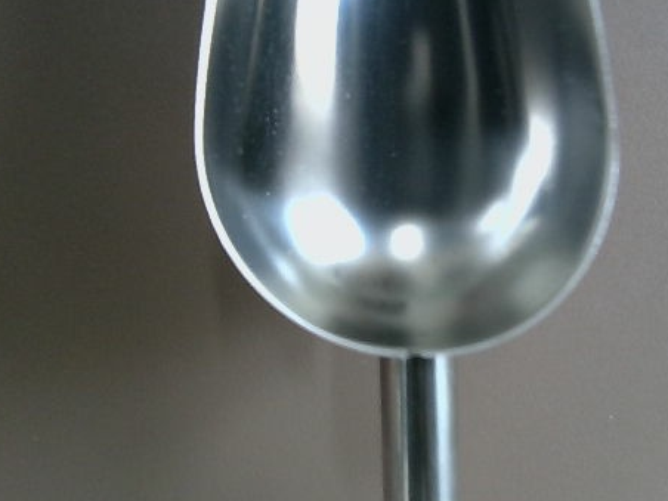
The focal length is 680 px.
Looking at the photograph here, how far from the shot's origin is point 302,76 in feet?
0.524

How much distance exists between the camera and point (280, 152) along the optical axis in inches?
6.33

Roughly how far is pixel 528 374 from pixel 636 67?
4.32 inches

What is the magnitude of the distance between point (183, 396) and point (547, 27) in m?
0.157

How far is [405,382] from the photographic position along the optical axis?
21.7cm

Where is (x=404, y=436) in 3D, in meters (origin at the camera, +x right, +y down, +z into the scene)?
(0.023, 0.062, 0.226)

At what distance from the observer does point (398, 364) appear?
21.6 cm

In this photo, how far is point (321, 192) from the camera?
161mm

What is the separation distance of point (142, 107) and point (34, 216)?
47 millimetres

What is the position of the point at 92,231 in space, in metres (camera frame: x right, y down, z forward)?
(-0.074, -0.006, 0.216)

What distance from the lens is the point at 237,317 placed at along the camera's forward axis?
22.4 centimetres

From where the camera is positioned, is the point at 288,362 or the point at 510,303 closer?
the point at 510,303

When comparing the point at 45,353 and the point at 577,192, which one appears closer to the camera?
the point at 577,192

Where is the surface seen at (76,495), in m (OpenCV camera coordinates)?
(-0.084, 0.081, 0.231)

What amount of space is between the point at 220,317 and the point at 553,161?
0.116 meters

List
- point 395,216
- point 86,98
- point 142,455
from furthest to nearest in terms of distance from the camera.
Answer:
1. point 142,455
2. point 86,98
3. point 395,216

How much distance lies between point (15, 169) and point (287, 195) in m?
0.098

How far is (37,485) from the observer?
0.229 meters

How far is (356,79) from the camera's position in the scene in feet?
0.526

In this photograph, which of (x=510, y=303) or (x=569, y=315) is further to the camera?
(x=569, y=315)

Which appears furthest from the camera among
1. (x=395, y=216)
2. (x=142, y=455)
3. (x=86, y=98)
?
(x=142, y=455)

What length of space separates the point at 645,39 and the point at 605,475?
154 millimetres

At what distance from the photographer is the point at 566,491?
24.5cm
